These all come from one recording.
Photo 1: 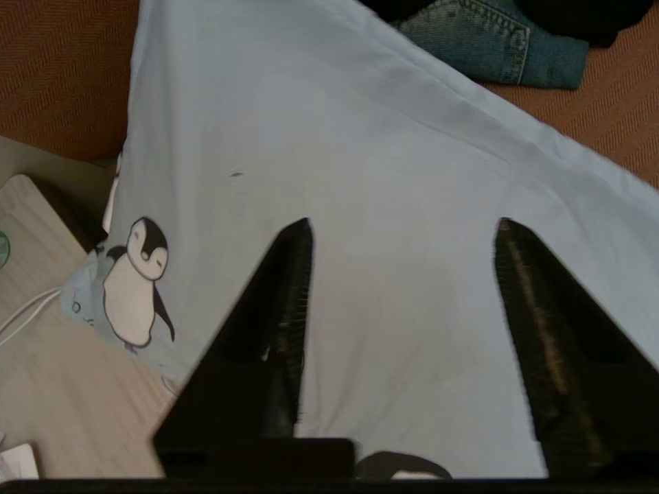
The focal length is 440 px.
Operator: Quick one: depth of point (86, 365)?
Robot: Close to 47.8 cm.
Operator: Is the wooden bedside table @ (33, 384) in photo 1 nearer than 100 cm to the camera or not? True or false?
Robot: True.
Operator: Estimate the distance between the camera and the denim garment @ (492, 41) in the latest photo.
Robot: The camera is 39.1 cm from the denim garment @ (492, 41) in the latest photo.
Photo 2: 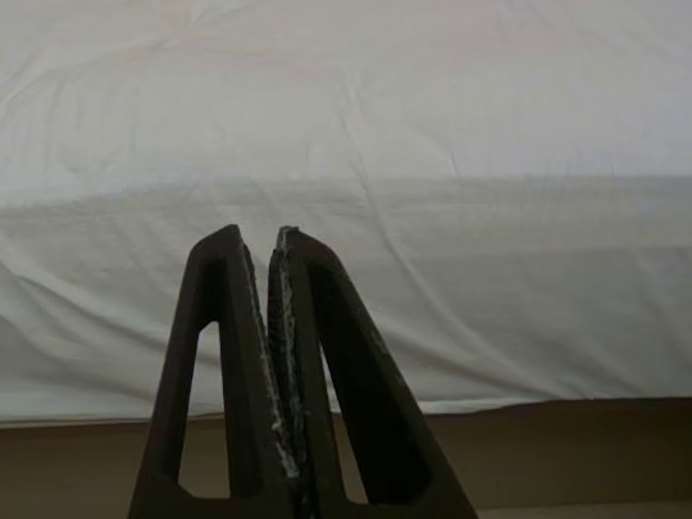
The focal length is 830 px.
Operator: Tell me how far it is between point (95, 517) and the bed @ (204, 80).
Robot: Best guess: 58.0 cm.
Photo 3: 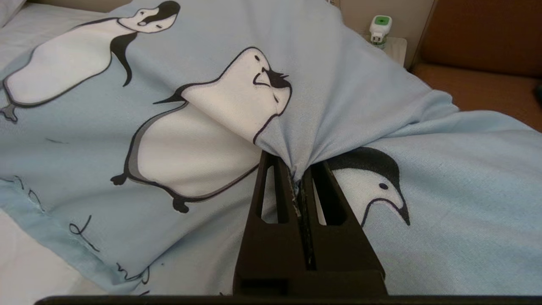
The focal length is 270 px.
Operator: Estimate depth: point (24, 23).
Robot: The camera is 102.4 cm from point (24, 23).
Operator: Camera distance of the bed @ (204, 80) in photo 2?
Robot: Roughly 67.8 cm.
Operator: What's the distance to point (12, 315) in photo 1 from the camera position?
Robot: That's 49.7 cm.
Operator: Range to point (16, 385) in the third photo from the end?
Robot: About 48.7 cm.
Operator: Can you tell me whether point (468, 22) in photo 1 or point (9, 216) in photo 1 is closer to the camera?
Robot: Closer: point (468, 22) in photo 1
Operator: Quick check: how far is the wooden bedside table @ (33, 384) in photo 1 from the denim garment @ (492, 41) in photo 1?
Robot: I get 56.8 cm.
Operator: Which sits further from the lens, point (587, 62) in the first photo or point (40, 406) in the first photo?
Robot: Point (40, 406) in the first photo sits farther back.
